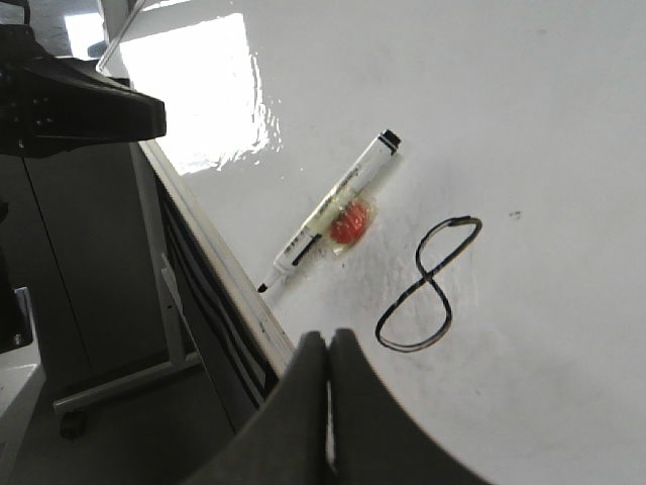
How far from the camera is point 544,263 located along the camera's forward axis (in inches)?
9.58

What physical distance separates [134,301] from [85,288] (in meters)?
0.121

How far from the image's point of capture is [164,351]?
1.343m

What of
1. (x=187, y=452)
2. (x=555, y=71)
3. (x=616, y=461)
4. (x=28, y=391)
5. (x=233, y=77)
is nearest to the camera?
(x=616, y=461)

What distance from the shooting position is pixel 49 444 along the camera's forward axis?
1283 millimetres

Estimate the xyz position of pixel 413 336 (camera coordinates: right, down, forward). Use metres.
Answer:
(0.048, 0.058, 0.276)

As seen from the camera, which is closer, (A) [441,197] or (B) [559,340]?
(B) [559,340]

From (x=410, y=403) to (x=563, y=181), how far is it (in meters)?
0.140

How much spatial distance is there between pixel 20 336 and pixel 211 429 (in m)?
0.932

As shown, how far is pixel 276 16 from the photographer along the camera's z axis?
0.503m

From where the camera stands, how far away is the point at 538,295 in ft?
0.787

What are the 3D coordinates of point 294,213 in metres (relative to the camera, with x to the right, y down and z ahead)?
(-0.025, -0.014, 0.380)

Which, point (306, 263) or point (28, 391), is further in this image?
point (28, 391)

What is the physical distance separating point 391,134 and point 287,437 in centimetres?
26.0

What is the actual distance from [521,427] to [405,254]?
0.370 ft

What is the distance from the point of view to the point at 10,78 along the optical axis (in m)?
0.269

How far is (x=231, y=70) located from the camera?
20.94 inches

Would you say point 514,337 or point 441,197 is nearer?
point 514,337

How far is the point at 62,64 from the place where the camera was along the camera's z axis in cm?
28.5

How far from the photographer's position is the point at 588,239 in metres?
0.235

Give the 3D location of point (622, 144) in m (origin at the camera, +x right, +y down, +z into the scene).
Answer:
(0.143, -0.042, 0.241)

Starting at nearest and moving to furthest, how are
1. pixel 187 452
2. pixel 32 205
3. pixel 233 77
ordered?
pixel 233 77
pixel 32 205
pixel 187 452

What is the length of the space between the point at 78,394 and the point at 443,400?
1.295 m
